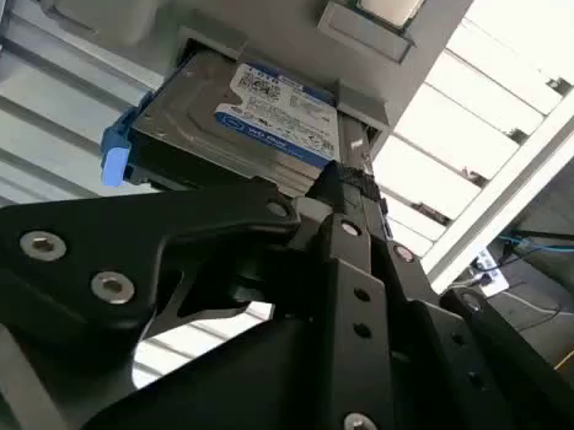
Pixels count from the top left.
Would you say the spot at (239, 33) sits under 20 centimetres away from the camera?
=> no
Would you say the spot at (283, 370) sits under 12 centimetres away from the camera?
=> yes
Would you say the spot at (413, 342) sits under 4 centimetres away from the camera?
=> no
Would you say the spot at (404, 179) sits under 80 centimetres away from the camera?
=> yes
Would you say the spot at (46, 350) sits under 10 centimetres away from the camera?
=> yes
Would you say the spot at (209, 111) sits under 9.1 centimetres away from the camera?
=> no
